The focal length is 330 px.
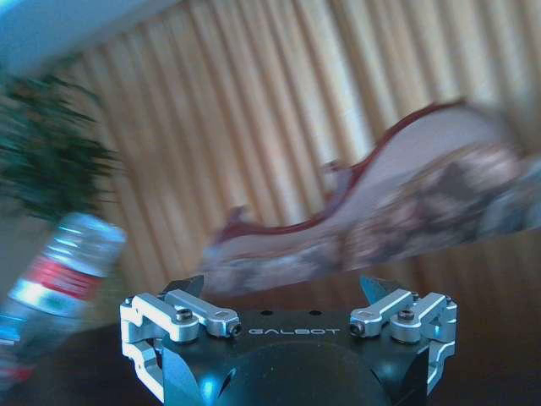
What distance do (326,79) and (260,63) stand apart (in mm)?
460

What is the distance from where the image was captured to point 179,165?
2.510 meters

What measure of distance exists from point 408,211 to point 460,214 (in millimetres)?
187

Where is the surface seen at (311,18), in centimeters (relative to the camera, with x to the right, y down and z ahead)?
(28.4, -118.9, 209.5)

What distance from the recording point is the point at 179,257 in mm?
2646

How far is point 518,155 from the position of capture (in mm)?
1241

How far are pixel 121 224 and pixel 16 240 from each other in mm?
724

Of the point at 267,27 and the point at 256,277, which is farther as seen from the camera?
the point at 267,27

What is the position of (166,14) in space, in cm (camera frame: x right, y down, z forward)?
(-71.1, -135.1, 233.3)

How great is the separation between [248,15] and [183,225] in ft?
5.153

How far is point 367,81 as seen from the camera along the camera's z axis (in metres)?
2.087

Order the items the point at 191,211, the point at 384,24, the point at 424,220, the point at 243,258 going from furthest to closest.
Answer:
the point at 191,211 → the point at 384,24 → the point at 243,258 → the point at 424,220

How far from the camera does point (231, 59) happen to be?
7.458 ft

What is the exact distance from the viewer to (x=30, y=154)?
183.7 centimetres

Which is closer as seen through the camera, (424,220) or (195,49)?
(424,220)

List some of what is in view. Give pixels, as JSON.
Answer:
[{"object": "bottle", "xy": [61, 271]}]

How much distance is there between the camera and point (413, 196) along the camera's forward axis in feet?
4.478

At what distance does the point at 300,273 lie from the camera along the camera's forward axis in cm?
151.1
